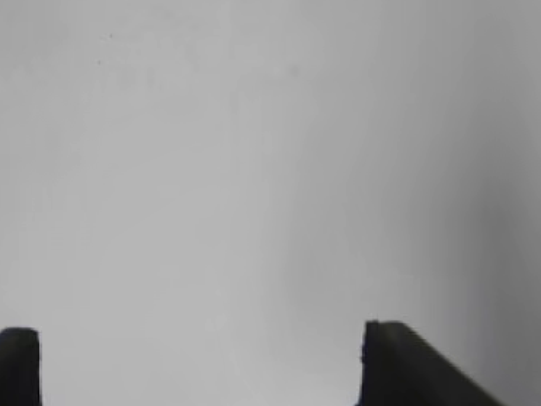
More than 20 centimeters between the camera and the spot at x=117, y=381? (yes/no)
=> yes
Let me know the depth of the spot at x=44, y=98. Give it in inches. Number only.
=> 15.8
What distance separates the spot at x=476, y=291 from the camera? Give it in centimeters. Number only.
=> 34.6
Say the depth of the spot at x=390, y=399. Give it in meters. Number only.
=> 0.105
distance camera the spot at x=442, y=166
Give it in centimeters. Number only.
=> 36.1
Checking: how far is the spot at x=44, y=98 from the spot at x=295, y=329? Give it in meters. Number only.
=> 0.194
